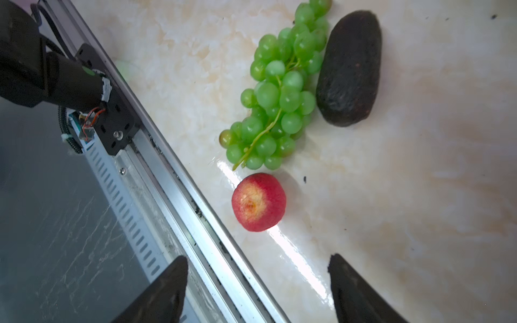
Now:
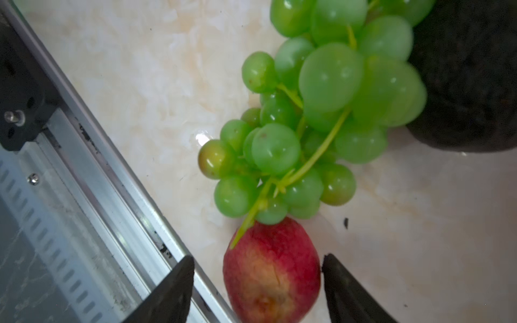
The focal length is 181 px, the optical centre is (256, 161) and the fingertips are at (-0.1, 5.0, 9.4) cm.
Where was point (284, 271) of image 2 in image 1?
[260, 188]
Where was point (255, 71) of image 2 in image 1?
[247, 97]
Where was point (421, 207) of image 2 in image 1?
[346, 165]
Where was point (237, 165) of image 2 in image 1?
[237, 141]
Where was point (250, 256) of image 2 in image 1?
[244, 184]
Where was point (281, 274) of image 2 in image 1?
[258, 189]
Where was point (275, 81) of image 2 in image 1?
[255, 101]
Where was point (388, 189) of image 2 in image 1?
[327, 156]
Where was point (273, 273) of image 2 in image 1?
[254, 189]
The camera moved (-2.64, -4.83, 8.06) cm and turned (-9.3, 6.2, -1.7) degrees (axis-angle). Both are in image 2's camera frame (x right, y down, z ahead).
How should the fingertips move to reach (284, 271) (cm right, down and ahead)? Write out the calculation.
Same point in image 1: (260, 188)
Lens distortion: small
With the camera's turn undone = (260, 188) rotated by (9.3, -6.2, 1.7) degrees = (240, 158)
Disparity in y = 158 - 271 = -113 px
Pixels from centre = 158 - 161 = -3 px
Depth = (focal length × move down - pixels from centre × move ahead) / disparity = (181 × (-4.83) - (-3) × 8.06) / (-113) = (-874.23 - (-24.18)) / (-113) = -850.05 / (-113) = 7.5 cm
Right of the camera ≈ 1.1 cm
Down from the camera ≈ 4.3 cm
Offset = (right, down, depth) - fingertips = (1.1, 4.3, 7.5) - (-0.1, 5.0, 9.4) = (1.2, -0.7, -1.9) cm
Between the fingers? maybe
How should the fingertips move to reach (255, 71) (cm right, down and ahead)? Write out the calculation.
Same point in image 1: (247, 97)
Lens distortion: small
With the camera's turn undone = (247, 97) rotated by (9.3, -6.2, 1.7) degrees = (228, 60)
Disparity in x = 228 - 255 = -27 px
Pixels from centre = 228 - 256 = -28 px
Depth = (focal length × move right - pixels from centre × move ahead) / disparity = (181 × (-2.64) - (-28) × 8.06) / (-27) = (-477.84 - (-225.68)) / (-27) = -252.16 / (-27) = 9.3 cm
Right of the camera ≈ 0.0 cm
Down from the camera ≈ -4.4 cm
Offset = (right, down, depth) - fingertips = (0.0, -4.4, 9.3) - (-0.1, 5.0, 9.4) = (0.1, -9.4, -0.1) cm
Between the fingers? no
